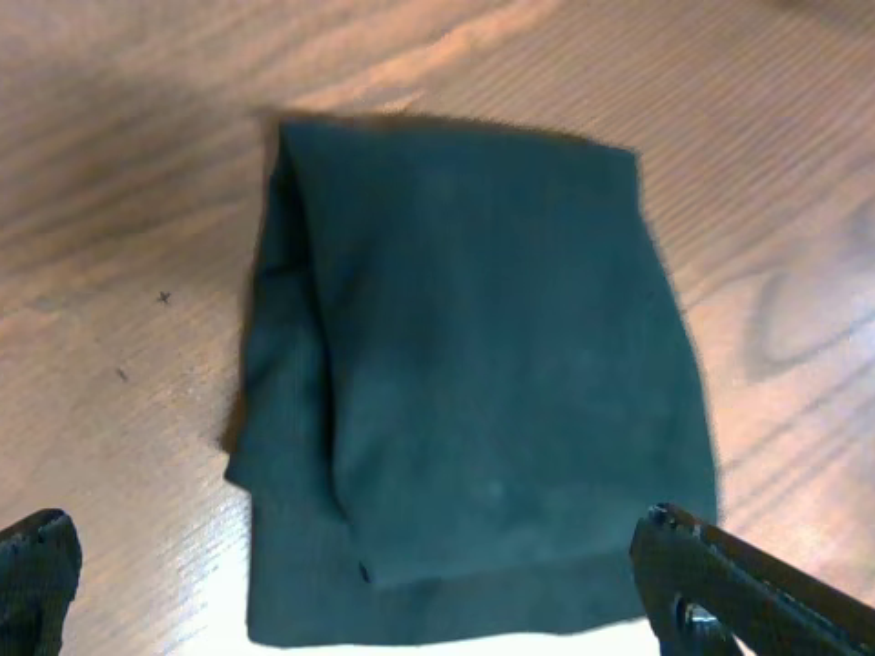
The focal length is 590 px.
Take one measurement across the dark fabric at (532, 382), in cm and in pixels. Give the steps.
Actual size ≈ 21.8 cm
Edge pixels: (245, 382), (699, 382)
Size in the image = 699 - 245 = 454 px
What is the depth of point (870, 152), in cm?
33.5
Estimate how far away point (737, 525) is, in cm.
29.9
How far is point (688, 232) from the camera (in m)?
0.312
